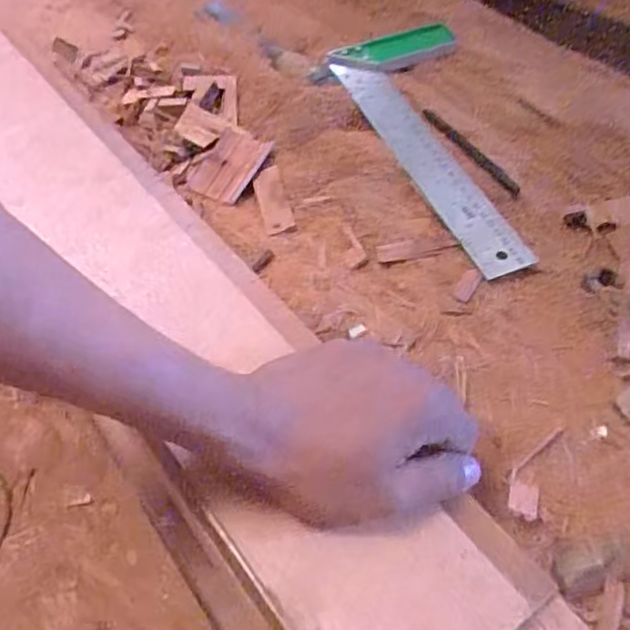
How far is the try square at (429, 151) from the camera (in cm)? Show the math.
Edge pixels: (396, 33), (488, 281)
Real span: about 22.4 cm
Span in pixels = sqrt((488 - 396)^2 + (281 - 33)^2) = 265 px
Focal length: about 640 px
Depth = focal length * real span / span in pixels = 640 * 22.4 / 265 = 54.1 cm
